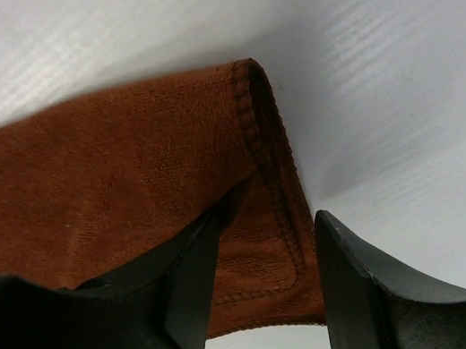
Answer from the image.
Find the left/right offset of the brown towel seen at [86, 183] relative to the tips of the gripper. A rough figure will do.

left by 8 cm

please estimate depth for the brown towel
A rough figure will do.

15 cm

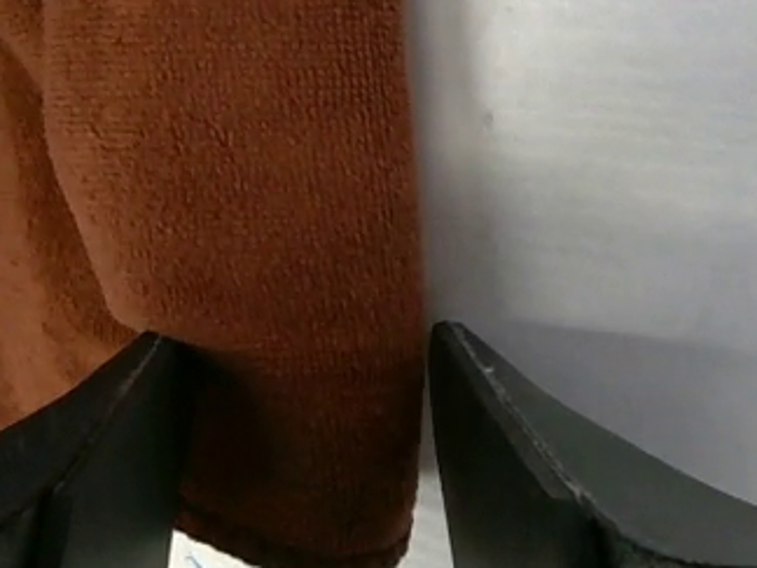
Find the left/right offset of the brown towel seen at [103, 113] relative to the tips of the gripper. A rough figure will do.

left by 3 cm

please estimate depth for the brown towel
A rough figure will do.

14 cm

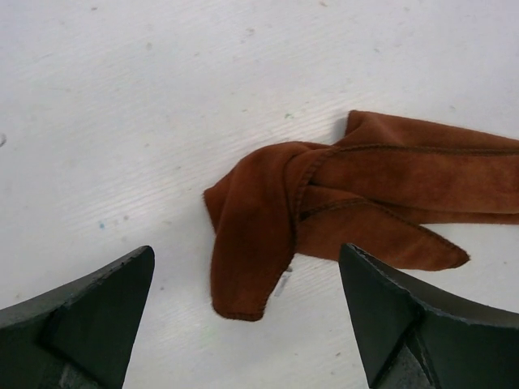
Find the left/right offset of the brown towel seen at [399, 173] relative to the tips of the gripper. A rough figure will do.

right by 10 cm

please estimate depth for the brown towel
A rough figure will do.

22 cm

